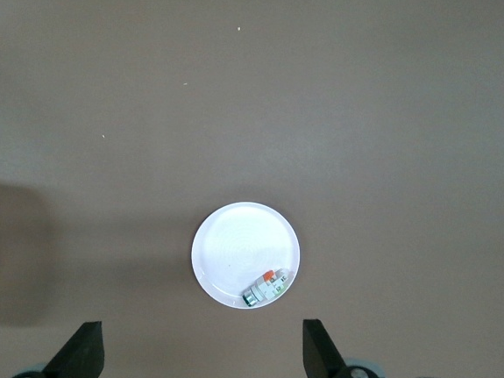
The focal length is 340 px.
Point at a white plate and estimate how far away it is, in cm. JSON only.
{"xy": [232, 246], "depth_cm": 59.0}
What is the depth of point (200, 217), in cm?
59.1
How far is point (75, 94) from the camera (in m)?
0.581
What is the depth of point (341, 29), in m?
0.567
